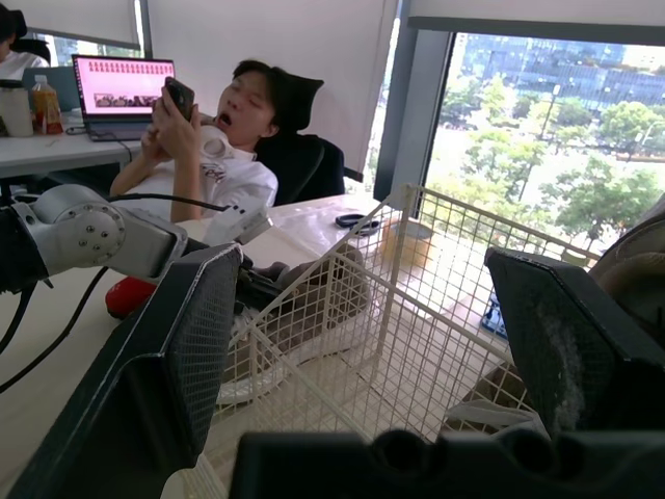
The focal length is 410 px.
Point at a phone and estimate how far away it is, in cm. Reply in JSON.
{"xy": [181, 93], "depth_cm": 84.0}
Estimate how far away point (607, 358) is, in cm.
6.0
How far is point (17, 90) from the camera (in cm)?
106.2
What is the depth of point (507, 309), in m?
0.090
